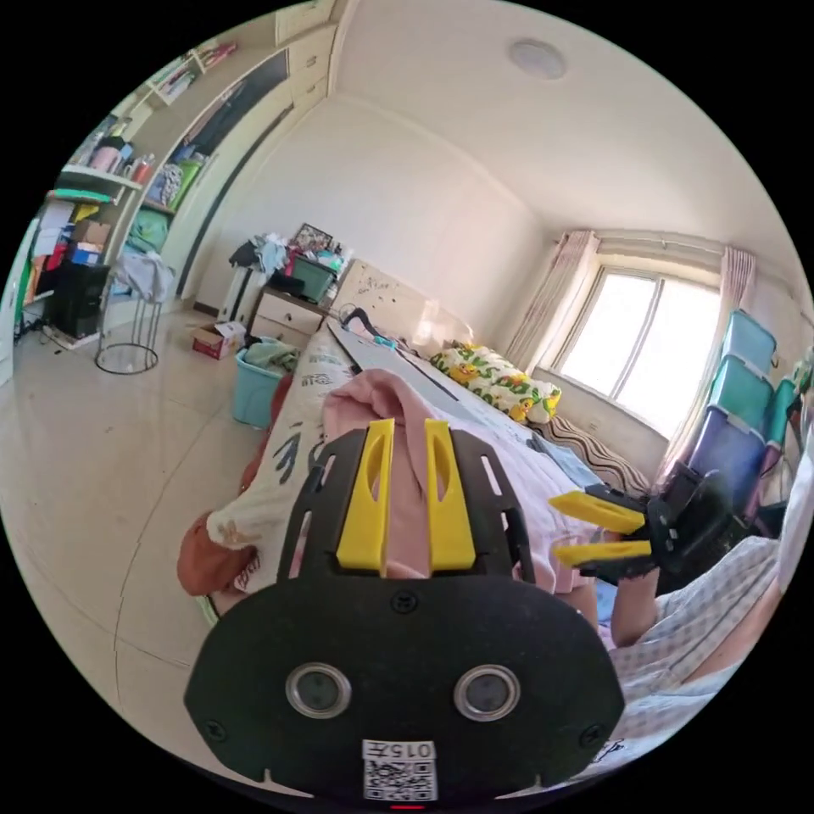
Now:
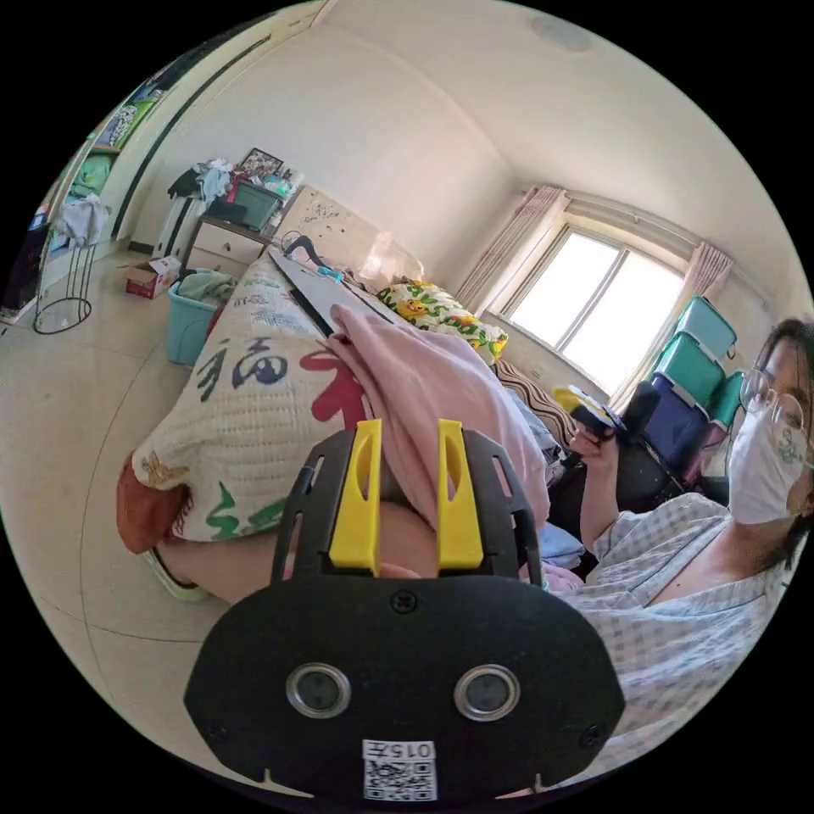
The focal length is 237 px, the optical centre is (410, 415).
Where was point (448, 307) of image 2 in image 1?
[499, 367]
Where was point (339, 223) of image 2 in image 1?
[390, 293]
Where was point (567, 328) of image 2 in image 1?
[619, 374]
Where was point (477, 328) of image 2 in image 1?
[529, 386]
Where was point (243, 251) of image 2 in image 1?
[304, 321]
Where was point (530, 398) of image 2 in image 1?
[588, 452]
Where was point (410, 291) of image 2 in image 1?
[461, 354]
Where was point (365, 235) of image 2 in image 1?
[415, 303]
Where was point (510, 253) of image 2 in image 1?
[552, 306]
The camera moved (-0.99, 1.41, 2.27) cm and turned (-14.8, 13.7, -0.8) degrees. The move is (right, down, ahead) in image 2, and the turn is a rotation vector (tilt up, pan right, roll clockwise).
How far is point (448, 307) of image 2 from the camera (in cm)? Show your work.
Same point in image 1: (499, 367)
Lens distortion: small
Corrected for the turn = (499, 367) rotated by (14.8, -13.7, 0.8) degrees = (444, 304)
Disparity in x = 444 - 448 = -4 px, too small to triangulate
Estimated depth ≈ 203.7 cm
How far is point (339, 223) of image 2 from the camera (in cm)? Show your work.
Same point in image 1: (390, 293)
Lens distortion: too large to triangulate
Estimated depth ≈ 194.8 cm
